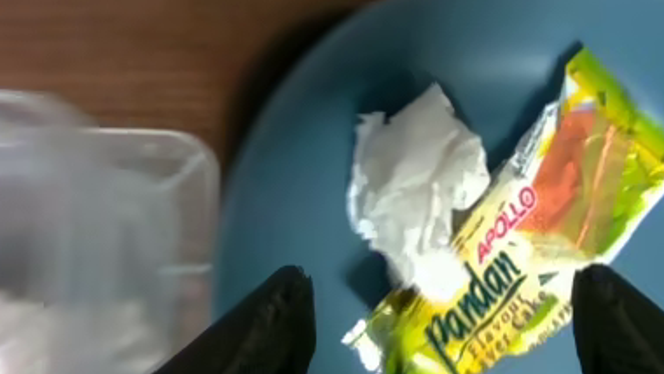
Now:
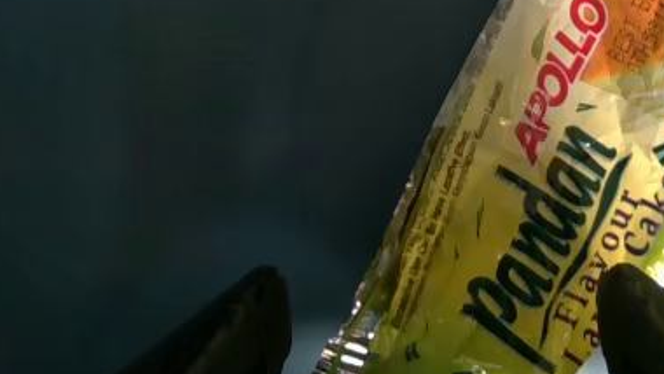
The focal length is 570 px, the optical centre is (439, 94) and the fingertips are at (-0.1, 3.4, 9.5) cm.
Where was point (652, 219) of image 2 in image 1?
[528, 311]
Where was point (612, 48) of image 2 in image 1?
[533, 218]
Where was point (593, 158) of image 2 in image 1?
[508, 271]
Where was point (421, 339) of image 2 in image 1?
[399, 340]
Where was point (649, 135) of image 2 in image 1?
[538, 267]
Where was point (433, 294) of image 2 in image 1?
[413, 318]
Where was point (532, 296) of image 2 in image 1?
[459, 334]
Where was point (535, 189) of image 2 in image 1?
[477, 278]
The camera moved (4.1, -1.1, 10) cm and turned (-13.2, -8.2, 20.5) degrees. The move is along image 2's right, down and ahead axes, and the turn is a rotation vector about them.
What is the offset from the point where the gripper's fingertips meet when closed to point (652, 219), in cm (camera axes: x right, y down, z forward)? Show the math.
Match in image 1: (528, 311)
Lens distortion: small
Without the rotation = (528, 311) rotated by (13.2, 8.2, -20.5) degrees = (653, 121)
Parallax in y = 121 - 219 = -98 px
Pixels from centre = 121 - 94 = 27 px
Depth = (focal length · move down - pixels from centre · move ahead) / parallax = (570 · (-1.1) - 27 · 10) / (-98) = (-627 - 270) / (-98) = -897 / (-98) = 9.2 cm
Right of the camera = (x - centre x) · depth / focal length = (652 - 439) · 9.2 / 570 = 3.4 cm
Down from the camera = (y - centre y) · depth / focal length = (219 - 94) · 9.2 / 570 = 2.0 cm
Offset = (right, down, depth) - fingertips = (3.4, 2.0, 9.2) - (-0.1, 3.4, 9.5) = (3.5, -1.4, -0.3) cm
Would the fingertips close on that exact spot? maybe
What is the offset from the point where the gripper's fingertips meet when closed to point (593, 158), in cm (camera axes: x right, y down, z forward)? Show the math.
Match in image 1: (508, 271)
Lens distortion: small
Without the rotation = (508, 271) rotated by (13.2, 8.2, -20.5) degrees = (622, 91)
Parallax in y = 91 - 158 = -67 px
Pixels from centre = 91 - 94 = -3 px
Depth = (focal length · move down - pixels from centre · move ahead) / parallax = (570 · (-1.1) - (-3) · 10) / (-67) = (-627 - (-30)) / (-67) = -597 / (-67) = 8.9 cm
Right of the camera = (x - centre x) · depth / focal length = (593 - 439) · 8.9 / 570 = 2.4 cm
Down from the camera = (y - centre y) · depth / focal length = (158 - 94) · 8.9 / 570 = 1.0 cm
Offset = (right, down, depth) - fingertips = (2.4, 1.0, 8.9) - (-0.1, 3.4, 9.5) = (2.5, -2.4, -0.6) cm
Would the fingertips close on that exact spot? no
